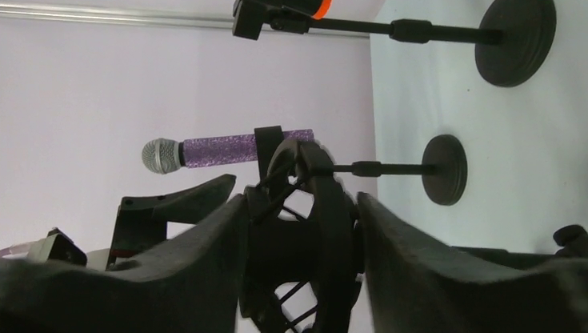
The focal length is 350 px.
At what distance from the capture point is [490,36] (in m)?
0.375

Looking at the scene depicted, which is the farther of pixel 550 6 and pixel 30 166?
pixel 30 166

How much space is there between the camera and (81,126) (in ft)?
2.725

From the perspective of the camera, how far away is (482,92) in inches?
17.29

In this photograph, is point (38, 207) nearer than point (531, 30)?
No

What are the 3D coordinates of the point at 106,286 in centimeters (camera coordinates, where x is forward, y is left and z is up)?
(4.5, 2.4, -1.5)

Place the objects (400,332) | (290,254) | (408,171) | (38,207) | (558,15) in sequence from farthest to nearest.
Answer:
1. (38,207)
2. (408,171)
3. (558,15)
4. (290,254)
5. (400,332)

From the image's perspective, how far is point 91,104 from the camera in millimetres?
840

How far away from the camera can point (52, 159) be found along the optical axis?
2.666 feet

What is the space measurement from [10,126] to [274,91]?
2.054ft

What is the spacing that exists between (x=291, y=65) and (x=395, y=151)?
37.9 cm

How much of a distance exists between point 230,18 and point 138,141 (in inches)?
15.29

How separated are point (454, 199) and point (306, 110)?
1.641 ft

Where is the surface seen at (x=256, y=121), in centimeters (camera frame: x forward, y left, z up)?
(88.5, 9.5, 11.6)

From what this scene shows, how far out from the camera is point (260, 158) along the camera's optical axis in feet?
1.572

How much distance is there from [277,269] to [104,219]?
2.657ft

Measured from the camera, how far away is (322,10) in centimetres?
32.1

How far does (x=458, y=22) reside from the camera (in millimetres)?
491

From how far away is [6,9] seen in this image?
2.712 ft

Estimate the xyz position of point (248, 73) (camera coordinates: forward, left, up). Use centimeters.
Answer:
(90.0, 11.8, 24.4)

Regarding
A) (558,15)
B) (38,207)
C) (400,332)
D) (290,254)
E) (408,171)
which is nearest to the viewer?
(400,332)

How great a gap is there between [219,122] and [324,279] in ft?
2.620
